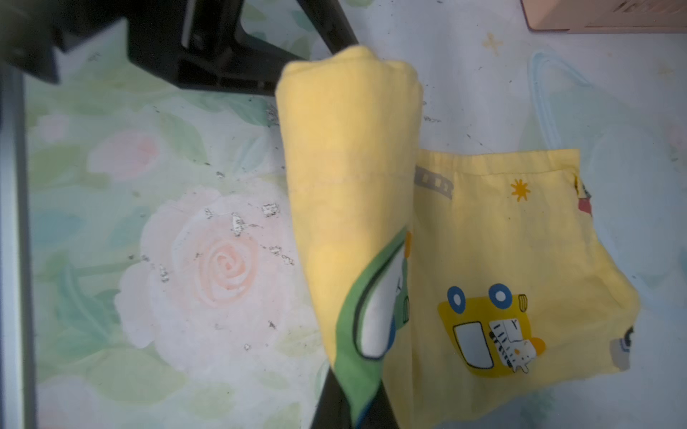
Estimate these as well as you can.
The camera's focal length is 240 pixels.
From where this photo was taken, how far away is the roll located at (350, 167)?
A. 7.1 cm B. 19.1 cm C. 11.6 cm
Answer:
A. 7.1 cm
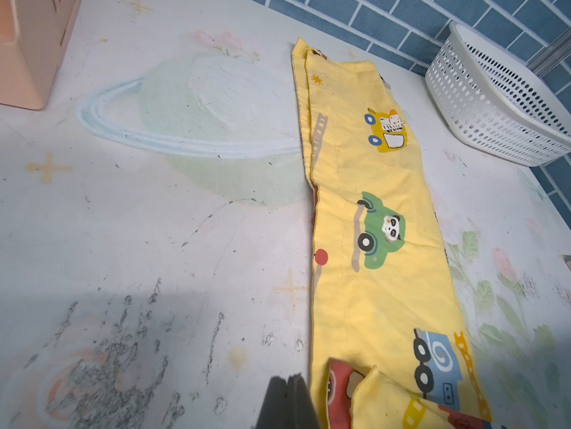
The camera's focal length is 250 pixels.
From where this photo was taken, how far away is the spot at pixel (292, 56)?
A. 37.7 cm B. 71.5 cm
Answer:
A. 37.7 cm
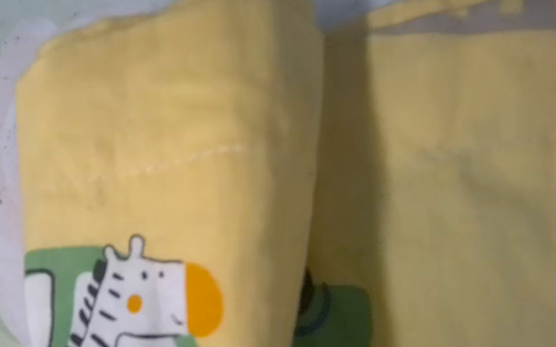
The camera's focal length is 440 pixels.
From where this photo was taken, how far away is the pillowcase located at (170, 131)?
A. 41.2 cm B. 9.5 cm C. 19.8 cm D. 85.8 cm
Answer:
B. 9.5 cm
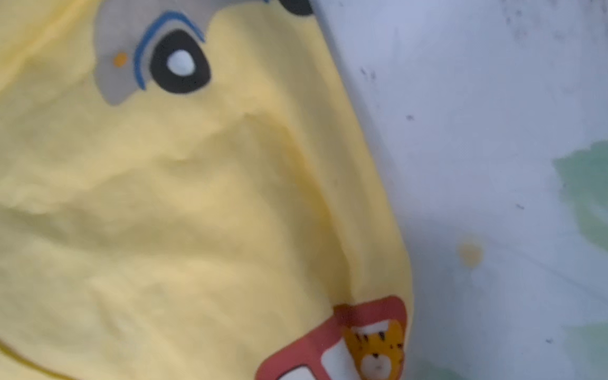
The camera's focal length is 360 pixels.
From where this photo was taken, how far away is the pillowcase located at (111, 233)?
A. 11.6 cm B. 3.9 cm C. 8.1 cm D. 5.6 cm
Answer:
A. 11.6 cm
